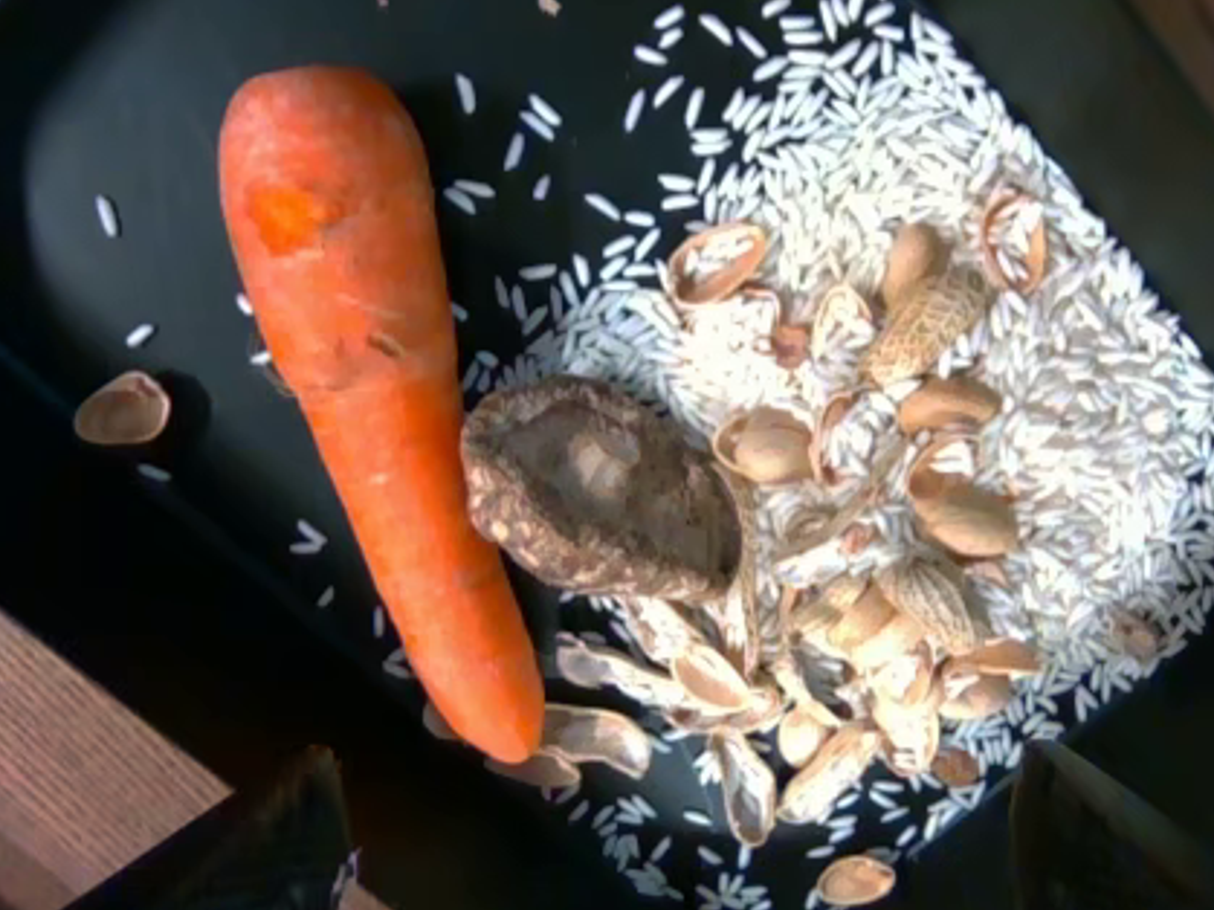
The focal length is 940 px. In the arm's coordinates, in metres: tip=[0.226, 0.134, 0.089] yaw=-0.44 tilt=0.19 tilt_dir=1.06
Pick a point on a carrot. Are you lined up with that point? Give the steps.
Carrot: pixel (325, 186)
Going straight down, the gripper lands at: (675, 542)
Error right in the picture ≈ -0.054 m
Error up in the picture ≈ 0.060 m
Picture right, in the arm's axes = (cos(yaw), sin(yaw)) = (cos(-0.44), sin(-0.44)) = (0.905, -0.426)
Picture up, in the arm's axes = (-sin(yaw), cos(yaw)) = (0.426, 0.905)
Move = error right × picture right + error up × picture up = -0.054 × (0.905, -0.426) + 0.060 × (0.426, 0.905) = (-0.023, 0.077) m
Target = tip + move = (0.226, 0.134) + (-0.023, 0.077) = (0.203, 0.211) m
Length of the move = √((-0.023)² + 0.077²) = 0.080 m
Lined up (within 0.02 m)? 0.080 ≥ 0.02, so no
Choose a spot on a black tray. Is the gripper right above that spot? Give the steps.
Black tray: pixel (68, 108)
Going straight down, the gripper lands at: (675, 542)
Error right in the picture ≈ -0.109 m
Error up in the picture ≈ 0.074 m
Picture right, in the arm's axes = (cos(yaw), sin(yaw)) = (cos(-0.44), sin(-0.44)) = (0.905, -0.426)
Picture up, in the arm's axes = (-sin(yaw), cos(yaw)) = (0.426, 0.905)
Move = error right × picture right + error up × picture up = -0.109 × (0.905, -0.426) + 0.074 × (0.426, 0.905) = (-0.067, 0.113) m
Target = tip + move = (0.226, 0.134) + (-0.067, 0.113) = (0.159, 0.247) m
Length of the move = √((-0.067)² + 0.113²) = 0.131 m
Lined up (within 0.02 m)? 0.131 ≥ 0.02, so no
